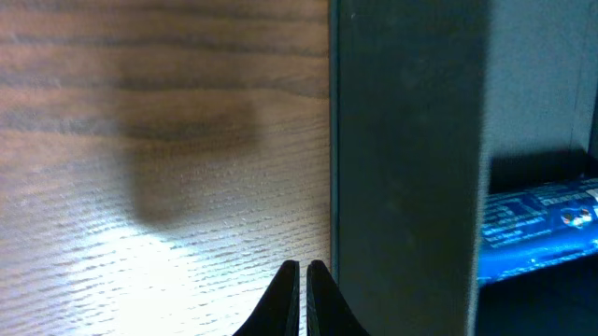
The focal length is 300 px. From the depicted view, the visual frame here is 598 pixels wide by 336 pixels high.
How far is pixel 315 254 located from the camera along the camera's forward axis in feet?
0.508

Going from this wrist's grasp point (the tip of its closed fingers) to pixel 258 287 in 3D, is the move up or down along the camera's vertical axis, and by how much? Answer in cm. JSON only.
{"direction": "down", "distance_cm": 2.5}

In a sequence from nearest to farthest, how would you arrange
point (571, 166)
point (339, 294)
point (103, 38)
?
point (339, 294)
point (103, 38)
point (571, 166)

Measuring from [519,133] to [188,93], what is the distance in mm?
196

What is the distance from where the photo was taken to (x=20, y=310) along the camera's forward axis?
116mm

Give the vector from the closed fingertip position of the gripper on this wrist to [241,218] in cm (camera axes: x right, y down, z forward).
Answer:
(-2.6, -1.0, 4.4)

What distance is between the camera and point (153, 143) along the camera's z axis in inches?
4.80

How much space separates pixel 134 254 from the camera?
0.413 feet

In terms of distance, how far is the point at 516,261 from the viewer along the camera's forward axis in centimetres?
15.3

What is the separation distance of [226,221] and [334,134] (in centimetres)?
6.5

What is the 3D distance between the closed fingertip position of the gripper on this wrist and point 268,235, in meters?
0.052

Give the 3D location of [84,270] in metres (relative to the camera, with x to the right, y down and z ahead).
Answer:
(-0.087, 0.041, 0.121)

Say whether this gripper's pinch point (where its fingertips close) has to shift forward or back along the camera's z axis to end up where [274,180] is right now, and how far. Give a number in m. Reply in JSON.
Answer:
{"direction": "forward", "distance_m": 0.046}

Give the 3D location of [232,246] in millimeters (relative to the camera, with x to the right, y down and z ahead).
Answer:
(-32, 36, 140)

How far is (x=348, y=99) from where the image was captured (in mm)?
141

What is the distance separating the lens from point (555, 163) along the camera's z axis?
206 mm

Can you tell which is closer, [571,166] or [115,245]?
[115,245]

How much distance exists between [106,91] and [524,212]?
0.672 ft

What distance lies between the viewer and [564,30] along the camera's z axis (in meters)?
0.186

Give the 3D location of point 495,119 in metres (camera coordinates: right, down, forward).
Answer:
(0.117, -0.029, 0.181)

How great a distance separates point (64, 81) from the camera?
0.109 metres

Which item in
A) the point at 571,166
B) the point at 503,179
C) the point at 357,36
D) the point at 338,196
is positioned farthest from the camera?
the point at 571,166

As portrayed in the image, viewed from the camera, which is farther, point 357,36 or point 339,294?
point 357,36

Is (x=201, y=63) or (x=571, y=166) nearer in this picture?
(x=201, y=63)

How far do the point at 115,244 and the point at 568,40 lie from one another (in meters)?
0.276

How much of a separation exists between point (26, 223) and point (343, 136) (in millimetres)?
132
